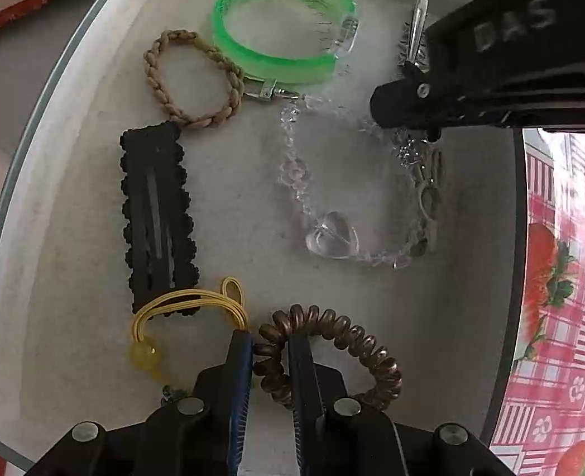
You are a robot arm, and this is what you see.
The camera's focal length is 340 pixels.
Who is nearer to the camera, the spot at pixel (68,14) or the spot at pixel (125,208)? the spot at pixel (125,208)
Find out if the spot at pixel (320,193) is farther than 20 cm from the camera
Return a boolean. false
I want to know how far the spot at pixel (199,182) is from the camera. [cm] It's about 13.7 cm away.
